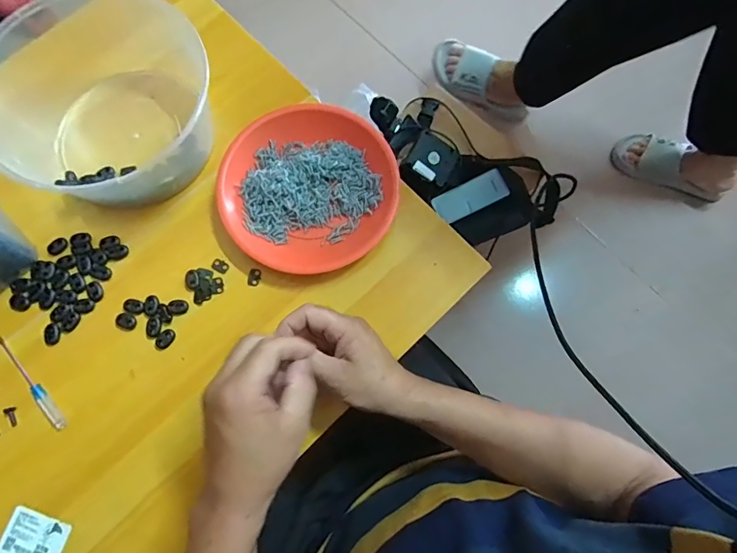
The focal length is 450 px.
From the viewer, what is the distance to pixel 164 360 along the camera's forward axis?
1.553 ft

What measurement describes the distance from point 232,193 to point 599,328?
1.02m

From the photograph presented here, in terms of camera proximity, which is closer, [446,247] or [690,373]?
[446,247]

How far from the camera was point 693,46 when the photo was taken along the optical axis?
896mm

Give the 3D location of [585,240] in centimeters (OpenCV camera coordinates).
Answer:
(54.0, -9.0, 112.2)

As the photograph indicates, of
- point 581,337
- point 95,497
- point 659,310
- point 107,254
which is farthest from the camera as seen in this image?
point 581,337

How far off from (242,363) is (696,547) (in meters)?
0.30

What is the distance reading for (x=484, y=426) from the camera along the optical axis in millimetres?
401

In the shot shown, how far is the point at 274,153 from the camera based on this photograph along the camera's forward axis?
1.720ft

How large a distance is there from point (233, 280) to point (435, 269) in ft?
0.73

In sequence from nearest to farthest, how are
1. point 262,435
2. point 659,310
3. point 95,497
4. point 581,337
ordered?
point 262,435, point 95,497, point 659,310, point 581,337

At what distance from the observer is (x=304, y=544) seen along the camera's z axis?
19.12 inches

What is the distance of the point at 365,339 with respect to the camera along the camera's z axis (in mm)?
409

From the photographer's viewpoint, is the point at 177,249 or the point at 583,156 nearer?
the point at 177,249

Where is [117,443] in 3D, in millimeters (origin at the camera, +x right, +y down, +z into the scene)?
(-253, 168, 457)

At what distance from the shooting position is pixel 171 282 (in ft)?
1.60

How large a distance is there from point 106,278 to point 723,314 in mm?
1282

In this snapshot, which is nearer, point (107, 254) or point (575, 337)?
point (107, 254)

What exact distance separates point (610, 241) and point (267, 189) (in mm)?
925

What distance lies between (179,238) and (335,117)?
0.22 meters

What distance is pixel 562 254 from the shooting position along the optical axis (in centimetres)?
116.0

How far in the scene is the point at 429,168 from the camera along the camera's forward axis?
0.78 metres

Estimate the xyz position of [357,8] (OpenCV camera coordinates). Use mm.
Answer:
(-41, -1003, 1694)
